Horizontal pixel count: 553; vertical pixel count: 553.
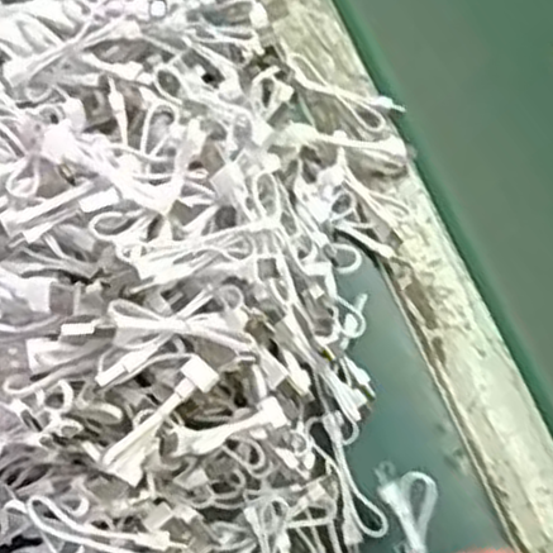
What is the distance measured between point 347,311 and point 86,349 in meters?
0.13

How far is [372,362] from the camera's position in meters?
0.47

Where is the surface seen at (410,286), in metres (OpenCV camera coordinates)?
(0.070, 0.006, 0.488)

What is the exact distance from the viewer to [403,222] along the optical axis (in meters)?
0.49

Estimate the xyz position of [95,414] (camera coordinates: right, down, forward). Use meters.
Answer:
(-0.076, 0.059, 0.392)

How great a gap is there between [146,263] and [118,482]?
0.09 m

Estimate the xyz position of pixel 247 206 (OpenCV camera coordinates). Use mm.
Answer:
(-13, -30, 416)

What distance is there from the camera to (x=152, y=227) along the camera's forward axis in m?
0.40

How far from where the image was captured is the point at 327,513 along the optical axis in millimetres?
431

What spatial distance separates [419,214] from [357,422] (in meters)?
0.12

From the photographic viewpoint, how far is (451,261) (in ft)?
1.62

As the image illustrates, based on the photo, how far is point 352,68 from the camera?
53.1cm

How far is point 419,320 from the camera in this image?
1.589ft

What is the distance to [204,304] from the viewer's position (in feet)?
1.31

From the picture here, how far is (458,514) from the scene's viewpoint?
1.497ft
